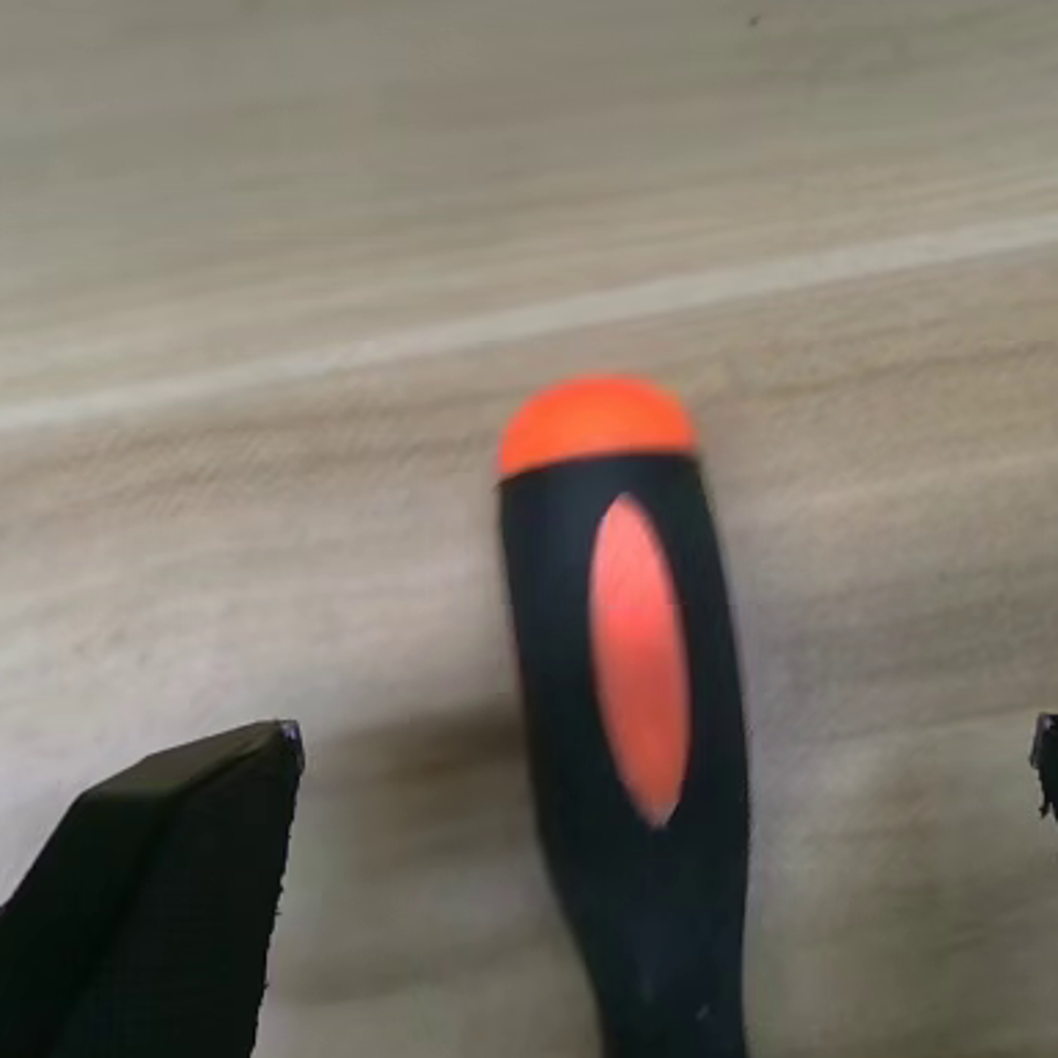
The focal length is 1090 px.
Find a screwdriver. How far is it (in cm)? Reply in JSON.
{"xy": [630, 691], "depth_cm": 11.7}
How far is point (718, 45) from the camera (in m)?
0.151
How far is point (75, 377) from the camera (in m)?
0.144
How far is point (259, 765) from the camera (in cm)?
9.1
